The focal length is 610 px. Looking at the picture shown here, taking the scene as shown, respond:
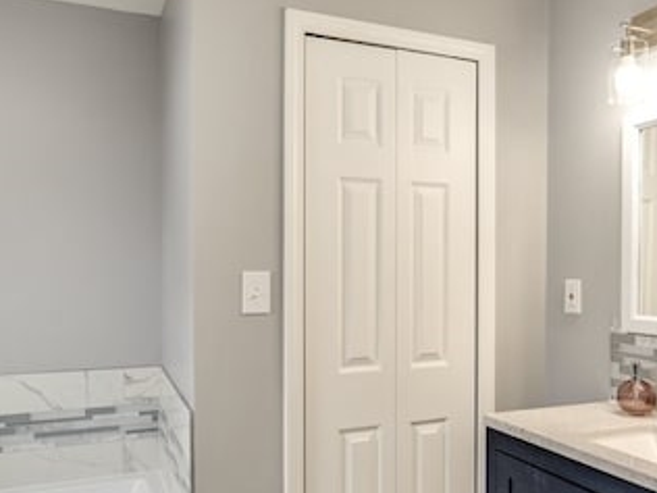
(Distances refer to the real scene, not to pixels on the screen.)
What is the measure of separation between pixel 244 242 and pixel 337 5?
0.81m

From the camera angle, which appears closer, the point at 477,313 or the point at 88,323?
the point at 477,313

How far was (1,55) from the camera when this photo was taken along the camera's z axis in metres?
2.50

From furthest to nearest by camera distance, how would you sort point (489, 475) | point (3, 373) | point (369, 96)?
point (3, 373)
point (369, 96)
point (489, 475)

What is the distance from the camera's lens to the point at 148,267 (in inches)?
105

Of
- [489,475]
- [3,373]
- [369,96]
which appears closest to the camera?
[489,475]

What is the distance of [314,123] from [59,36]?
51.9 inches

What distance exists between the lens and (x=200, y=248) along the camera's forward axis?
1808 mm

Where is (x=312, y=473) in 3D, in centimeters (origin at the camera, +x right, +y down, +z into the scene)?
(-5, 72, 190)

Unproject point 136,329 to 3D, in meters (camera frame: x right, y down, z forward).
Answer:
(-0.82, 0.36, 2.63)

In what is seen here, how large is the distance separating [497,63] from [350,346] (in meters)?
1.15

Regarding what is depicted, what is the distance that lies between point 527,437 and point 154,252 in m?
1.76

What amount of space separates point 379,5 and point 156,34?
1132 millimetres

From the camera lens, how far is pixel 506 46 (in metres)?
2.21

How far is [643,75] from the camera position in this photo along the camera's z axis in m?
1.82

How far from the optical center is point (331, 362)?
194 cm

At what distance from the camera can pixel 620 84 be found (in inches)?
72.4

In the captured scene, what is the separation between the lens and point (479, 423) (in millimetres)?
2127

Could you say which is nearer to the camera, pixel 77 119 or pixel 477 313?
pixel 477 313

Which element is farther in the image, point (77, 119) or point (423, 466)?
point (77, 119)

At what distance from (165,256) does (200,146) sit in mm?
775

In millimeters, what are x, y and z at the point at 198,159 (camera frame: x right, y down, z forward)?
(-375, -252, 1811)

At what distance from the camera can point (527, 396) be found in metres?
2.21
